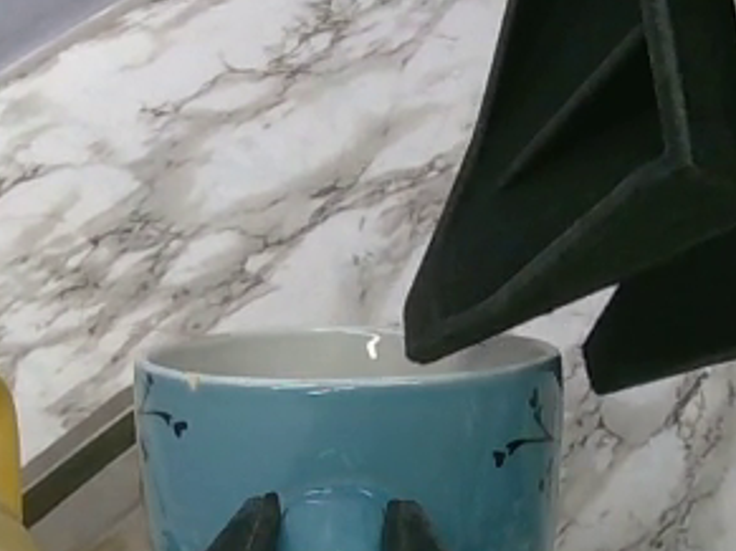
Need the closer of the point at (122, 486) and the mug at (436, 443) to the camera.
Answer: mug at (436, 443)
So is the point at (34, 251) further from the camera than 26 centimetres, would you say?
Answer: Yes.
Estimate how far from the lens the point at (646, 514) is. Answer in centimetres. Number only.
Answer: 37.4
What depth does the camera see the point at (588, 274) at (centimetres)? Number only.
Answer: 15.4
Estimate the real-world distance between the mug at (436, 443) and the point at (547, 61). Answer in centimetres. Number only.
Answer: 6.8
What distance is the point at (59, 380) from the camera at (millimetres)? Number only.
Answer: 446
